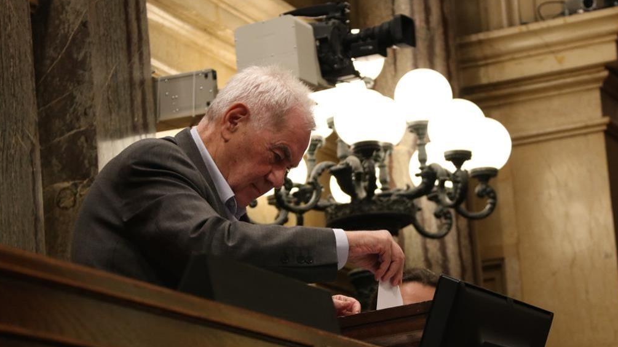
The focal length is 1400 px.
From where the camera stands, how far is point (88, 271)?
224 cm

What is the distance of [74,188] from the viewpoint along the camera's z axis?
568 cm

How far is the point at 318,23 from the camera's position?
24.0 ft

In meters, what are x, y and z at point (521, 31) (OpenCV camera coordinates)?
(1.45, -0.97, 9.58)

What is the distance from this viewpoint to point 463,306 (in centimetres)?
345

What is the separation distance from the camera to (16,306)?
2092 millimetres

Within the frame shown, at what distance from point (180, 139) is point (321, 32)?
3.51m

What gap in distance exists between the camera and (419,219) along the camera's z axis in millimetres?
8528

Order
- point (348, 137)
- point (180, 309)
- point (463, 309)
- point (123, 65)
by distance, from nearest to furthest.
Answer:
point (180, 309) < point (463, 309) < point (123, 65) < point (348, 137)

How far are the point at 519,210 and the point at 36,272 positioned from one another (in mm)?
7747

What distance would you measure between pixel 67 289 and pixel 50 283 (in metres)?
0.04

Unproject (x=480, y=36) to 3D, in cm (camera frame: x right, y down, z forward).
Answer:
(119, -95, 969)

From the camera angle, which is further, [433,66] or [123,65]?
[433,66]

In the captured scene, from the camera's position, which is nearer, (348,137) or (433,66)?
(348,137)

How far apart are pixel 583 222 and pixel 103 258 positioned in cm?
642

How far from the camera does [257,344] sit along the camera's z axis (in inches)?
102

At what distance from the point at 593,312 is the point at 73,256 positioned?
20.5 feet

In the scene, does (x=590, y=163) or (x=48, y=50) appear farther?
(x=590, y=163)

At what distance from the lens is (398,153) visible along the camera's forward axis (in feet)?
28.4

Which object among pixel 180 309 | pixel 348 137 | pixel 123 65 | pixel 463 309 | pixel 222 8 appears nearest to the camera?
pixel 180 309

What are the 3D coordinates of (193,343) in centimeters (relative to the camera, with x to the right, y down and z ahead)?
(-20, 30, 244)

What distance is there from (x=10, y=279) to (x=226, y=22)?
6746 mm

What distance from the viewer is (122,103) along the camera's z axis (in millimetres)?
5836
